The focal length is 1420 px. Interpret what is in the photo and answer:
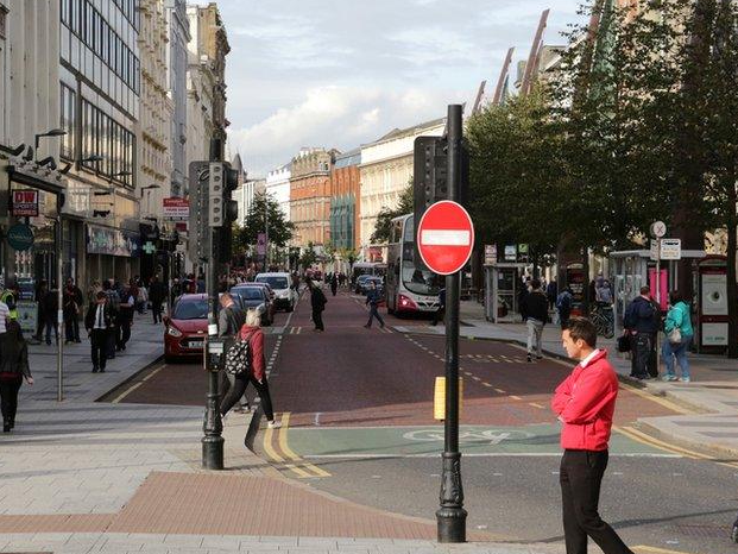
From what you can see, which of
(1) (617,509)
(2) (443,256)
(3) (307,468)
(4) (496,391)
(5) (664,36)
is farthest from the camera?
(5) (664,36)

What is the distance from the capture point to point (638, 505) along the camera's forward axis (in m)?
12.9

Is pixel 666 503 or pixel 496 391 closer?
pixel 666 503

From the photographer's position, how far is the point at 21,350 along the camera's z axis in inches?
723

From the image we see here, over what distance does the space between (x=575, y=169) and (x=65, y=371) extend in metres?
14.7

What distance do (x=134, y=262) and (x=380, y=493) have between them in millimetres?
57489

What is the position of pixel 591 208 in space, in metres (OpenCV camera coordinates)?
(5.95, -1.83, 38.42)

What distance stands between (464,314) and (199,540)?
56662 mm

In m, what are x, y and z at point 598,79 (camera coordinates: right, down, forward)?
(5.87, -5.07, 36.69)

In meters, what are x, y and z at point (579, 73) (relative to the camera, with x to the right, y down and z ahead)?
(5.47, -5.31, 37.27)

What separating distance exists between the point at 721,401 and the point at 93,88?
3580cm

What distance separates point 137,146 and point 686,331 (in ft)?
152

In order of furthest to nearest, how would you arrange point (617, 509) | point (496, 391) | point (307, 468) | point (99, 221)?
point (99, 221) → point (496, 391) → point (307, 468) → point (617, 509)

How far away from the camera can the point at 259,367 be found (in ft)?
62.5

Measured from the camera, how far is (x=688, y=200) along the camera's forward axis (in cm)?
3421

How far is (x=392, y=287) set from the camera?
6261cm

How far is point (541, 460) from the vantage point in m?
16.0

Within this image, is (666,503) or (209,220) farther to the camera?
(209,220)

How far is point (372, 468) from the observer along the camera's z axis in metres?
15.4

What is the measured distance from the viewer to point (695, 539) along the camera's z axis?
1128 cm

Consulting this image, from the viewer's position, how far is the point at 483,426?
19670 millimetres

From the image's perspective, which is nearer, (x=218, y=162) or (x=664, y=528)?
(x=664, y=528)

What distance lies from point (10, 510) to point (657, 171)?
24.7 metres
